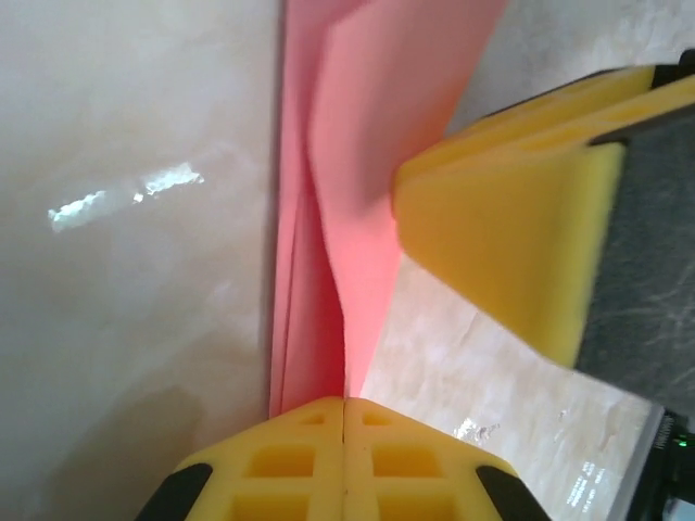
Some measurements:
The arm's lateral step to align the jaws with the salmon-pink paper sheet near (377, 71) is eight millimetres to the right.
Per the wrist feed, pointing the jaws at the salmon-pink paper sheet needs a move up.
